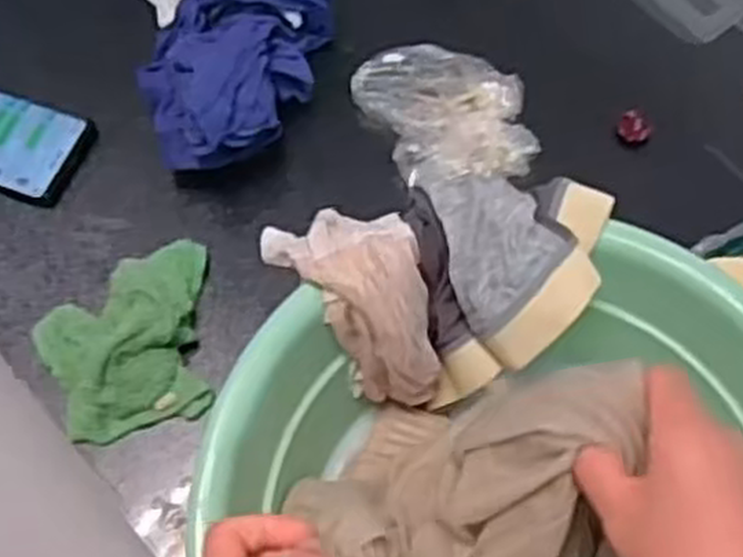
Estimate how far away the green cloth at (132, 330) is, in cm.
64.8
